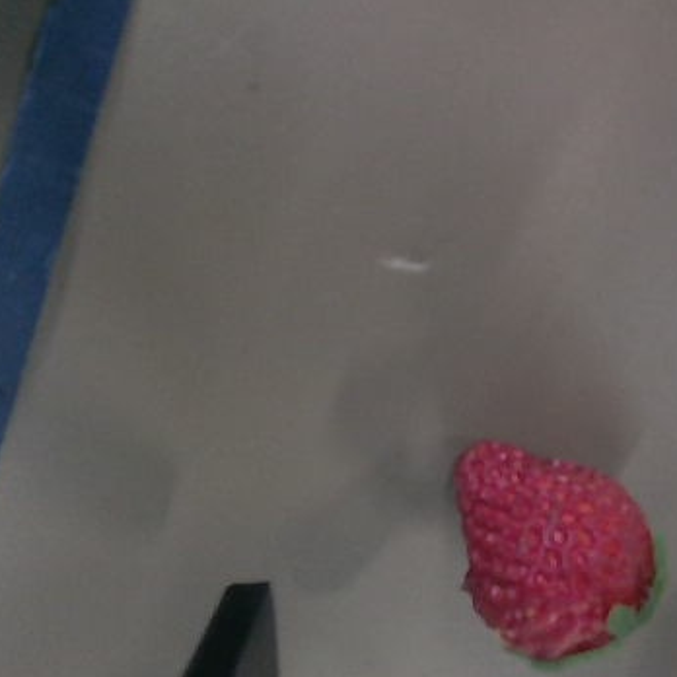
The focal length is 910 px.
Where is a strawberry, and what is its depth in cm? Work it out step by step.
Pixel: (559, 537)
Endpoints: (549, 459), (568, 654)
Size in the image = √((568 - 549)² + (654 - 459)²) = 196 px
Real size ≈ 3.1 cm
Distance from the camera = focal length × real size / size in the image = 910 × 3.1 / 196 = 14.4 cm
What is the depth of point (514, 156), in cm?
12.8
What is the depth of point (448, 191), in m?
0.130
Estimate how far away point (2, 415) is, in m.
0.145
